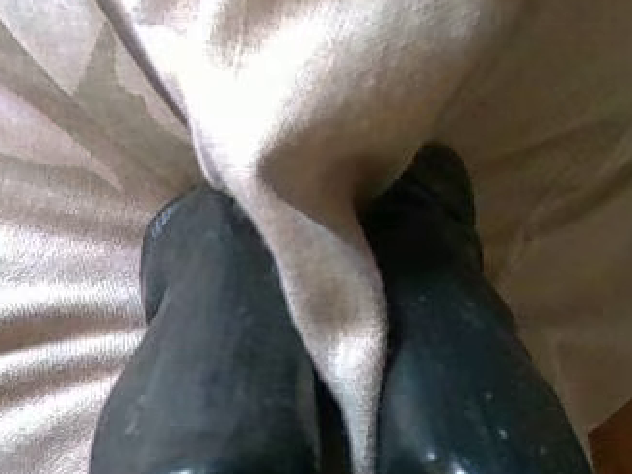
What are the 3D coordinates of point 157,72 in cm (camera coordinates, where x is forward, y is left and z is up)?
(8.2, 1.7, 1.7)

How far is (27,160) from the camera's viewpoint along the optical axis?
0.089 m

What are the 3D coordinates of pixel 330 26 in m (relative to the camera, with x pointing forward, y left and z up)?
(0.062, -0.001, 0.017)

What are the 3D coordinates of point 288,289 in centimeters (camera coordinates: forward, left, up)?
(5.9, 0.2, -0.4)

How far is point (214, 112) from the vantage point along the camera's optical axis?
0.064m

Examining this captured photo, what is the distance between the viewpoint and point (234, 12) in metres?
0.064

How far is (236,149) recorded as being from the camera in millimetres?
60

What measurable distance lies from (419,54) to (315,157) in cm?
1.1

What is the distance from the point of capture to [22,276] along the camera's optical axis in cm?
9.0

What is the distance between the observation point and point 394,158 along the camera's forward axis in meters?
0.065

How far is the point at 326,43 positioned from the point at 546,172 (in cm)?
5.4

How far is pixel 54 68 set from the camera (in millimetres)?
87

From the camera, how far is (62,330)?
3.59 inches

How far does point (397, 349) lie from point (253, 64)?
2.6 cm

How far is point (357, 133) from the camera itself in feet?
0.201
